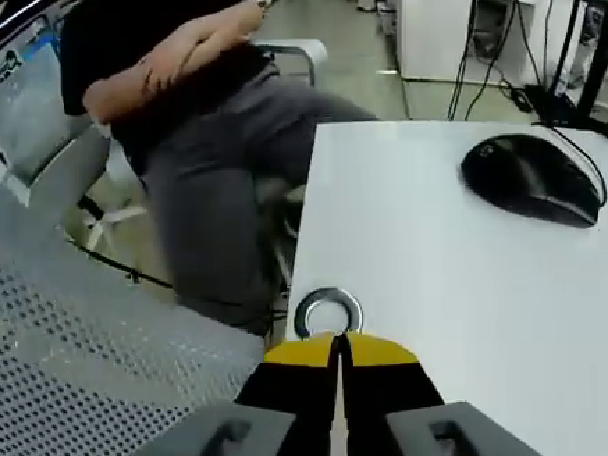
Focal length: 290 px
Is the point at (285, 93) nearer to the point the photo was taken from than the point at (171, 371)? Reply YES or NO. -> NO
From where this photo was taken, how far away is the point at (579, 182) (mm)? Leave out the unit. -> 136
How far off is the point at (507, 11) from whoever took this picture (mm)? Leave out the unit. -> 1323
